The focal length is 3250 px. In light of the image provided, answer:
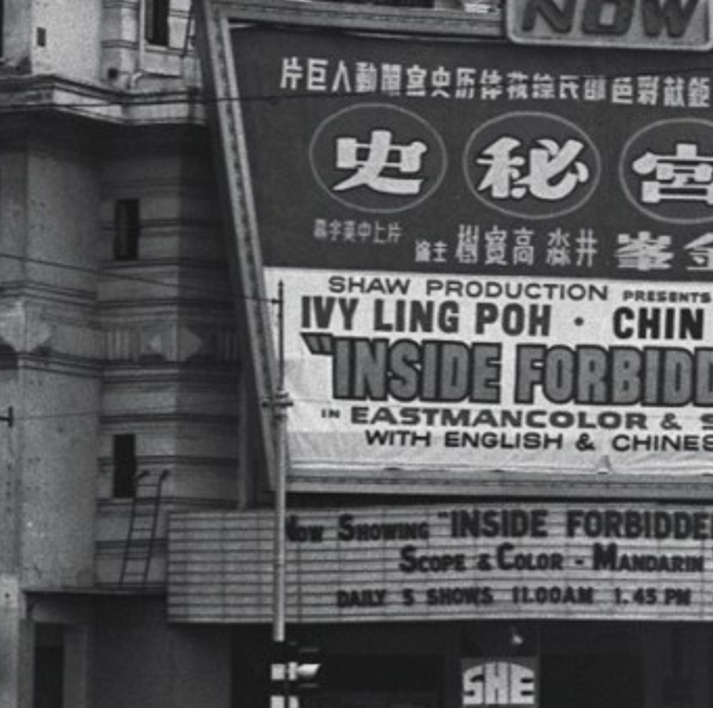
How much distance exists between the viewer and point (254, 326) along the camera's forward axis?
57067 mm

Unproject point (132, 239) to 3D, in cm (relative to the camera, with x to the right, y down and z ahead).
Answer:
(-409, -210, 5930)

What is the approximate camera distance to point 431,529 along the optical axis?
5723 centimetres

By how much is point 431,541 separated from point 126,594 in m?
5.66

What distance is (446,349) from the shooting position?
58.4 meters

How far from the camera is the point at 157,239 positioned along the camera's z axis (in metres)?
58.9

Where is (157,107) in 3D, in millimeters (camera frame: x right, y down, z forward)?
(-3558, -4420, 58180)

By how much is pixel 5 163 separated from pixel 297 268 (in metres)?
5.61

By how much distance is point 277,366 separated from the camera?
57.3m

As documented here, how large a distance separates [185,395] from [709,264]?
388 inches

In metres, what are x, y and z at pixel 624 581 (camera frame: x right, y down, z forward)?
(4.71, 4.01, 57.37)

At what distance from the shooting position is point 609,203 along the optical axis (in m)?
59.2

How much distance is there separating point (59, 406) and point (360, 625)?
22.2 feet

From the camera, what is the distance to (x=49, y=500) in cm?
5774

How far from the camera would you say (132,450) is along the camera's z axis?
58769mm

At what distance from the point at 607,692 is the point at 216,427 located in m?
8.91

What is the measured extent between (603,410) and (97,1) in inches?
467

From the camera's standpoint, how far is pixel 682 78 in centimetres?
5949
